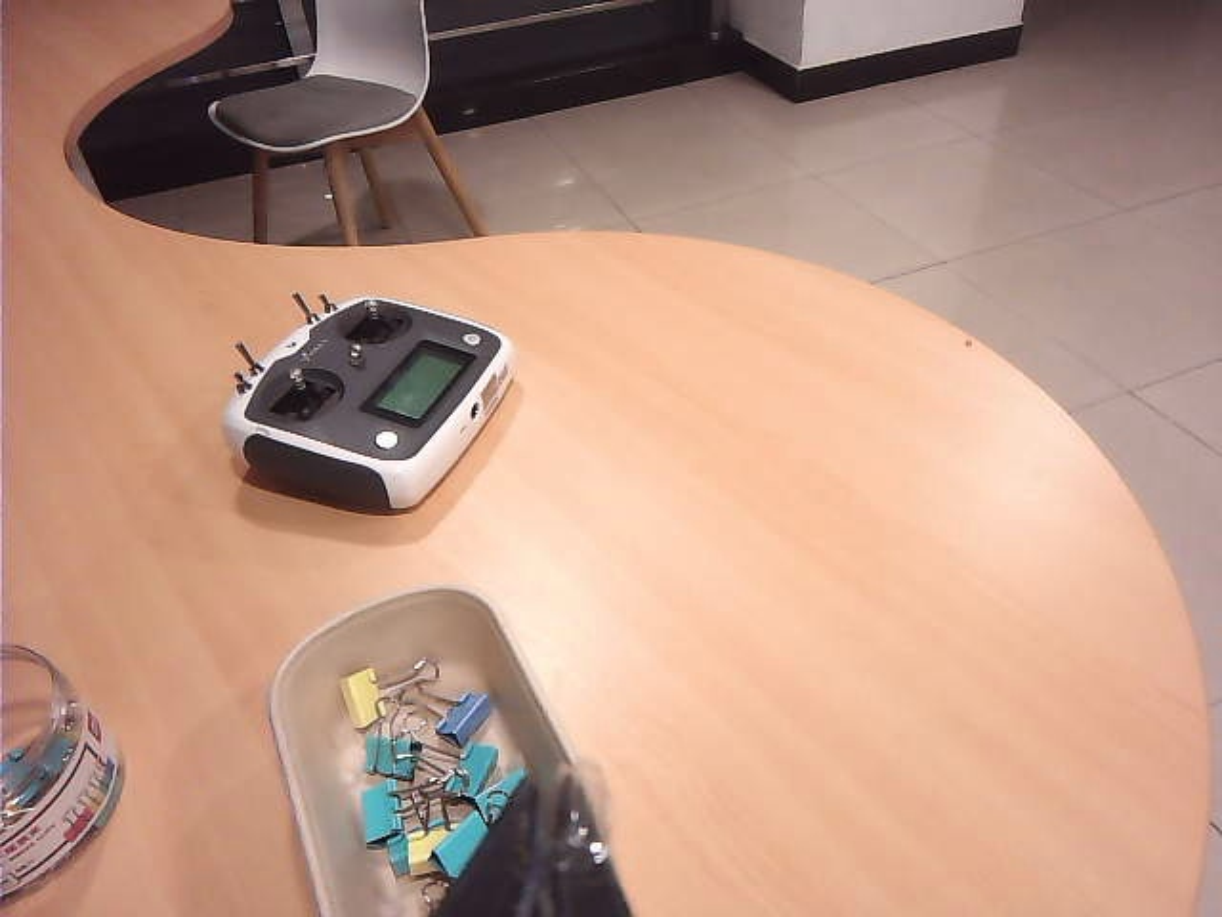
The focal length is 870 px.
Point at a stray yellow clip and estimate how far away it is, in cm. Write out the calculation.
Pixel: (358, 688)
Opposite edges: (356, 673), (369, 725)
Span in the image = sqrt((369 - 356)**2 + (725 - 673)**2) = 54 px
True span ~ 2.7 cm
Distance = focal length * true span / span in the image = 870 * 2.7 / 54 = 43.5 cm
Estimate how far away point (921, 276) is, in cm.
224.3
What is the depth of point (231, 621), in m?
0.502
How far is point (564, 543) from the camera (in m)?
0.534
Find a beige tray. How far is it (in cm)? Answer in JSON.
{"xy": [447, 625], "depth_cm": 45.4}
